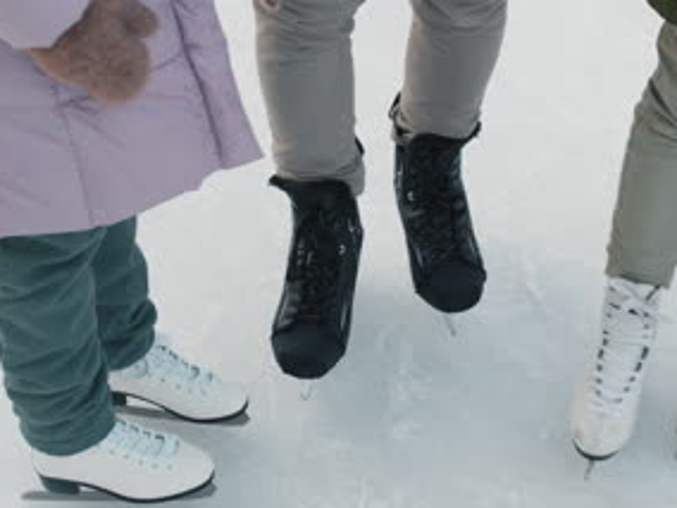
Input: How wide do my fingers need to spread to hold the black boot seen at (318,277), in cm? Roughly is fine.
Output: 9 centimetres
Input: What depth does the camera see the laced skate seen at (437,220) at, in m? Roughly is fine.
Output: 2.24 metres
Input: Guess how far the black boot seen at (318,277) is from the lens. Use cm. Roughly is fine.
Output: 216 centimetres
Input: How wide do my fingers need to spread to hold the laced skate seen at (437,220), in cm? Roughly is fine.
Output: 10 centimetres
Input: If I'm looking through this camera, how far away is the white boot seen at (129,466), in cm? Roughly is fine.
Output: 199 centimetres
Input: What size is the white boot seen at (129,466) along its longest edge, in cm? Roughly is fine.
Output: 22 centimetres
